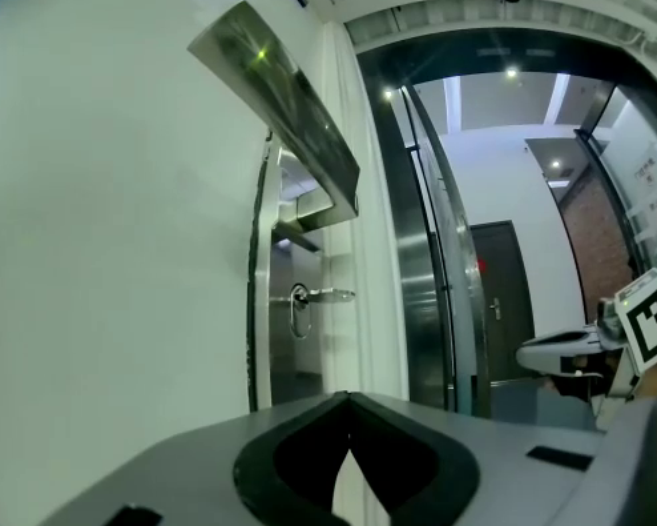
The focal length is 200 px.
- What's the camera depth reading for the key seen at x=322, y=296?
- 14.3 centimetres
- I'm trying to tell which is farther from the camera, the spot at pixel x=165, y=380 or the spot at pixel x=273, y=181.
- the spot at pixel x=273, y=181
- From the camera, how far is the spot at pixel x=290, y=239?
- 14.4 centimetres
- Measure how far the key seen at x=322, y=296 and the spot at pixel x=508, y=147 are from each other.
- 480.3 centimetres
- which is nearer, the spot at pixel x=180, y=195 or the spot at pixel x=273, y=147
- the spot at pixel x=180, y=195
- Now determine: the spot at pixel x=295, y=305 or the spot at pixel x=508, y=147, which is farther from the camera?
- the spot at pixel x=508, y=147
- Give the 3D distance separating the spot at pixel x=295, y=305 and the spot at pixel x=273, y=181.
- 9.1 centimetres
